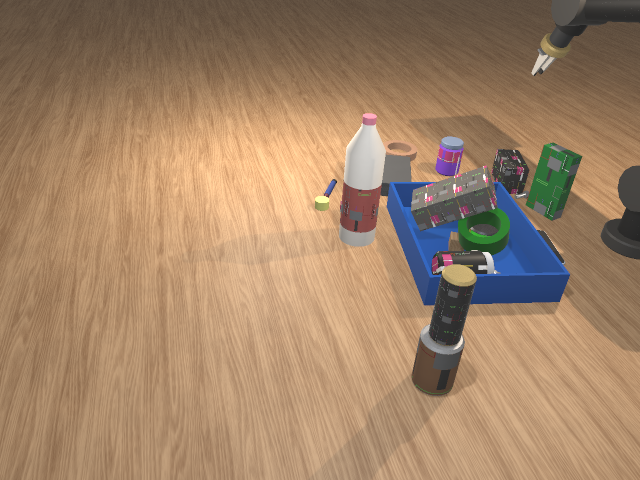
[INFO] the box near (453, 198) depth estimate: 1.242 m
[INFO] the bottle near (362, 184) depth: 1.228 m
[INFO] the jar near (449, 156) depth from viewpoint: 1.610 m
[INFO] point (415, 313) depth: 1.136 m
